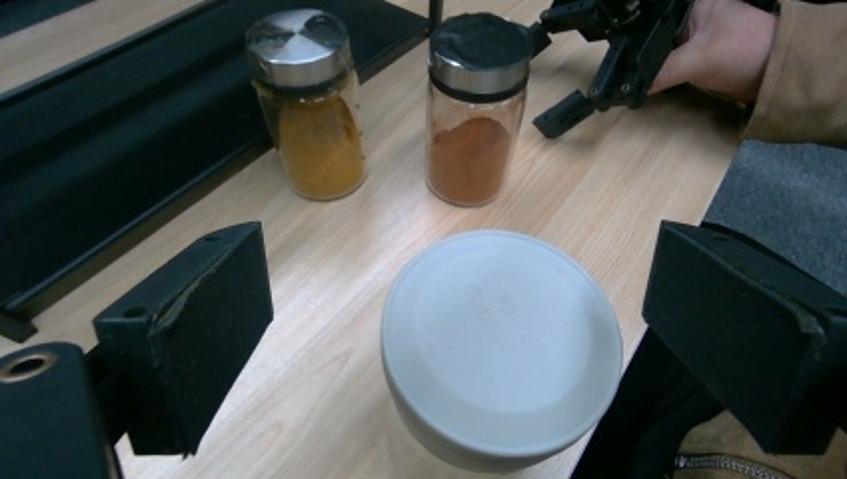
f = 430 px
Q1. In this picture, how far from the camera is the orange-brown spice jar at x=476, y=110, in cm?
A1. The orange-brown spice jar at x=476, y=110 sits about 20.9cm away.

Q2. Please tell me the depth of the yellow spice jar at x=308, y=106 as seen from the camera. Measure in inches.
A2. 8.2in.

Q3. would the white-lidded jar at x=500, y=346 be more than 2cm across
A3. yes

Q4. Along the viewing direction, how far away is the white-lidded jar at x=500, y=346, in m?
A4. 0.086m from the camera.

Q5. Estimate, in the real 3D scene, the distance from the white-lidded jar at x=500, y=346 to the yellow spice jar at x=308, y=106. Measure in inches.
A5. Around 6.5in.

